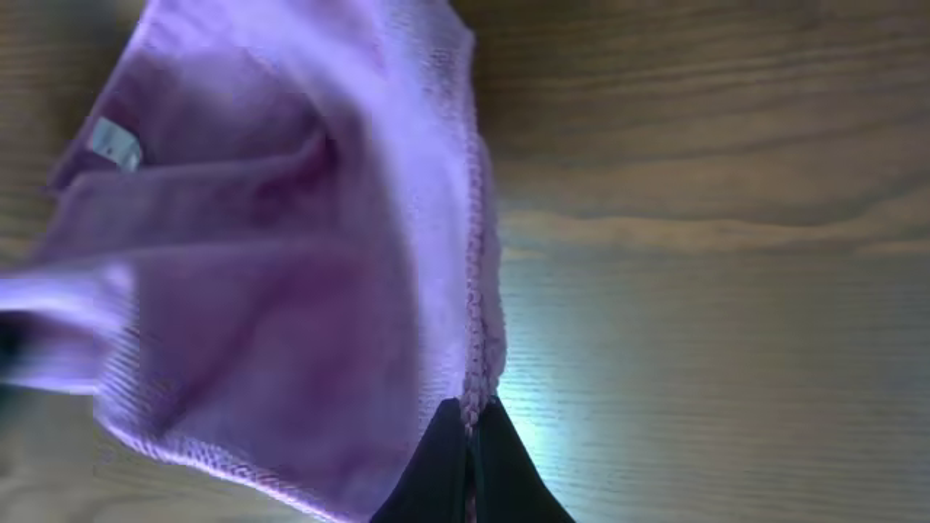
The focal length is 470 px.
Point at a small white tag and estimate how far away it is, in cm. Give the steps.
Location: (108, 141)
Opposite edges: (94, 131), (140, 159)
Size in the image = sqrt((140 - 94)**2 + (159 - 131)**2) = 54 px
Actual size ~ 2.9 cm
Distance from the camera = focal length * actual size / size in the image = 470 * 2.9 / 54 = 25.2 cm
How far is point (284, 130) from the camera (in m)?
0.254
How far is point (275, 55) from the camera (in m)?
0.243
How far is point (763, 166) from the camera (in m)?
0.211
